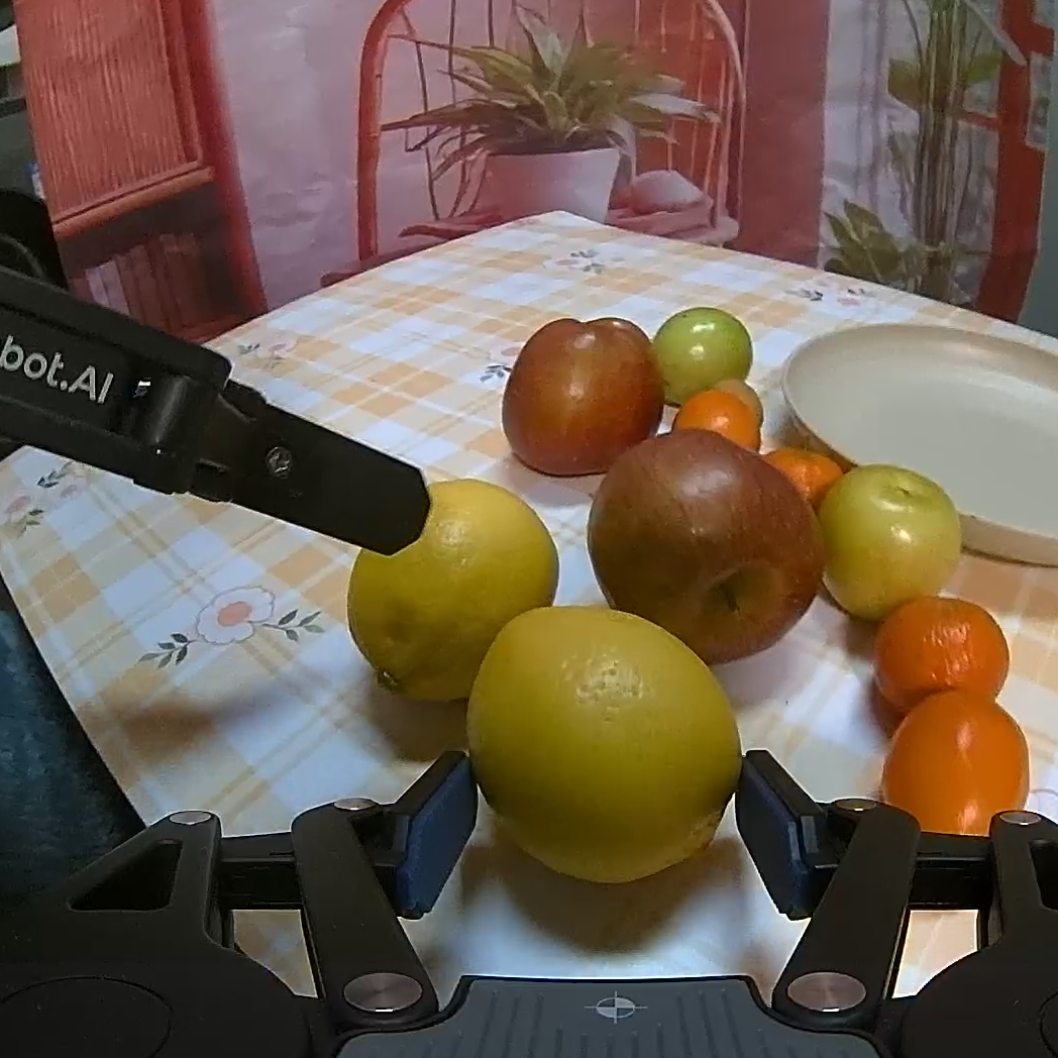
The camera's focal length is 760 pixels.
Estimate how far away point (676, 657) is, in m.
0.135
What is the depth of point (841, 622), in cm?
22.9
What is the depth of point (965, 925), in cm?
14.7
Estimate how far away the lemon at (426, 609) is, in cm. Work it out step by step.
True span ≈ 5.8 cm
Opposite edges: (373, 669), (523, 501)
Apparent span = √((523 − 373)² + (669 − 501)²) = 225 px
Depth = focal length × true span ÷ apparent span = 760 × 5.8 ÷ 225 = 19.6 cm
